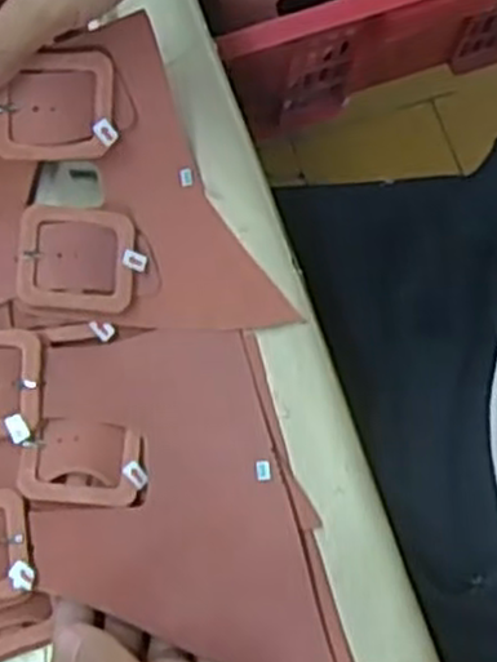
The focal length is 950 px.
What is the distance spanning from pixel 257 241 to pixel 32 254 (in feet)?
0.362

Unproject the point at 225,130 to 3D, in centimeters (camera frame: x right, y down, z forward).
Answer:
(-1.2, -10.1, 47.5)

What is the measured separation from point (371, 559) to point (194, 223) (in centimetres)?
17.4

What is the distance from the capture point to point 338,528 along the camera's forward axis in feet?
1.416

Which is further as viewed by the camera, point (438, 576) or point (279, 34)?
point (279, 34)

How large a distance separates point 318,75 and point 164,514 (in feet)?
1.628

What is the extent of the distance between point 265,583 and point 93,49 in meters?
0.238

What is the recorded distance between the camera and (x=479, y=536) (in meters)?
0.407

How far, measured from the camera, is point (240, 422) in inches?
16.94

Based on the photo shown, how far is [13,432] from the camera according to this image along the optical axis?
40.4cm

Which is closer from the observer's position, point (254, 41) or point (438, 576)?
point (438, 576)

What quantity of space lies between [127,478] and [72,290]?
0.279 feet

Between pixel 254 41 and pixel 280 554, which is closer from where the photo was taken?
pixel 280 554

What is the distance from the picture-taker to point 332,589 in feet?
1.387

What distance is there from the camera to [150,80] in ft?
1.387

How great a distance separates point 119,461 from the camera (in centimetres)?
41.2

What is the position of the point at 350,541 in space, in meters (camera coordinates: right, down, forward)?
(0.045, 0.094, 0.431)

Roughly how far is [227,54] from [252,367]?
31.4cm

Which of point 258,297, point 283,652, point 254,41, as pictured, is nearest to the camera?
point 283,652

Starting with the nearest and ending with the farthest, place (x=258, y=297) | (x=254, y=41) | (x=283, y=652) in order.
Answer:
(x=283, y=652), (x=258, y=297), (x=254, y=41)

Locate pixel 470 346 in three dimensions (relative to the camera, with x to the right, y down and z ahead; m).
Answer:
(0.098, 0.007, 0.426)

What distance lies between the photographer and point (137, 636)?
39.9 cm

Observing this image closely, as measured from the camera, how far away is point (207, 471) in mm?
420
